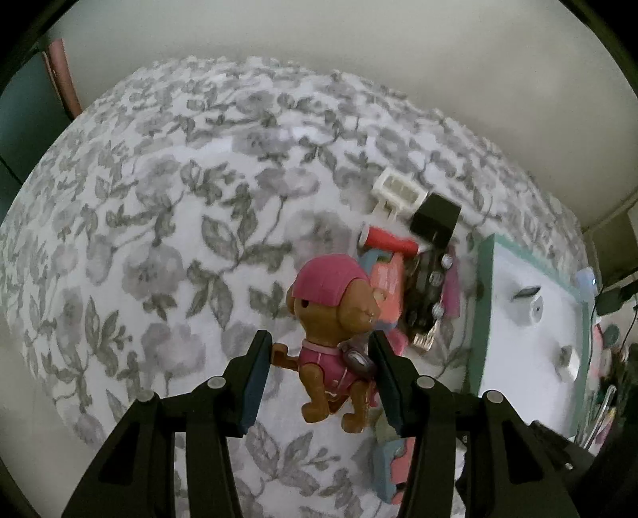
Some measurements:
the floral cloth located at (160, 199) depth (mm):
219
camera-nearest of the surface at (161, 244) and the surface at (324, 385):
surface at (324, 385)
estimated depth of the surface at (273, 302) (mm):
200
